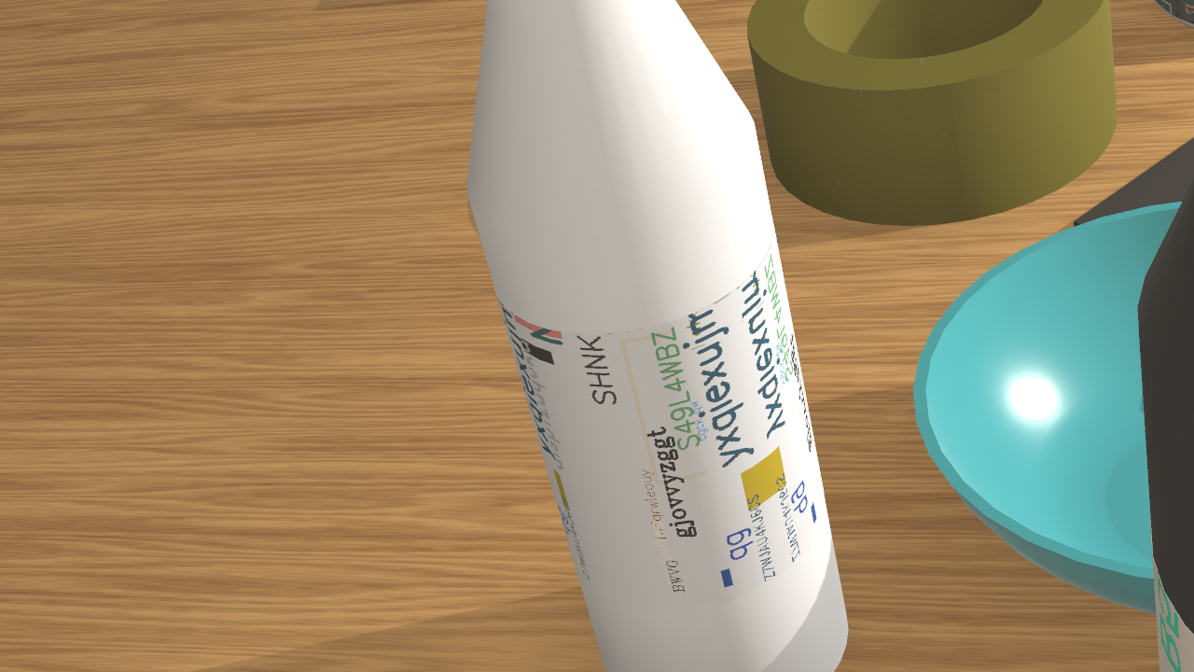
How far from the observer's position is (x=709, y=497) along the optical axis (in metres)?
0.415

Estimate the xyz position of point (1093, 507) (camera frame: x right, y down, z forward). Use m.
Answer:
(0.122, 0.042, 0.483)

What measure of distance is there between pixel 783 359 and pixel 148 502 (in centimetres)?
23.6

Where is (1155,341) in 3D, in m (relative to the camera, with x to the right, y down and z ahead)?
(0.067, 0.001, 0.235)

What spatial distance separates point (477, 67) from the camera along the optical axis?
0.756 m

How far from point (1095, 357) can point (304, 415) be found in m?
0.232

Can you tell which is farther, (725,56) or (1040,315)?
(725,56)

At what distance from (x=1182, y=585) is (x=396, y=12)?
610 millimetres

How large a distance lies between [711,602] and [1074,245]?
0.496ft

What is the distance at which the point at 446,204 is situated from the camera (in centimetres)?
67.7

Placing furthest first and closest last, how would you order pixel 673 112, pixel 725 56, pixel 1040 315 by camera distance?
pixel 725 56 → pixel 1040 315 → pixel 673 112

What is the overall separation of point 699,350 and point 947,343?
0.115m

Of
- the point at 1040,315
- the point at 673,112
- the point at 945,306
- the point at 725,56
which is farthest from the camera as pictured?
the point at 725,56

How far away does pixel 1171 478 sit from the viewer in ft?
0.782

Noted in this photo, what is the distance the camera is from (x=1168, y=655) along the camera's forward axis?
0.261 metres

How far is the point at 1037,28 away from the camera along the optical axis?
0.591m

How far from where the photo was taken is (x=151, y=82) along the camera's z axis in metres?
0.807

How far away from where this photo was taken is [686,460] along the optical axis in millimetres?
409

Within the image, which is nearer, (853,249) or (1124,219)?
(1124,219)

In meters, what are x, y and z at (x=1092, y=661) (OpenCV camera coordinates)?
(0.113, 0.074, 0.449)

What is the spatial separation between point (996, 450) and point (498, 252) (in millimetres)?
157

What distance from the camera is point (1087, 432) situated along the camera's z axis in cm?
50.3
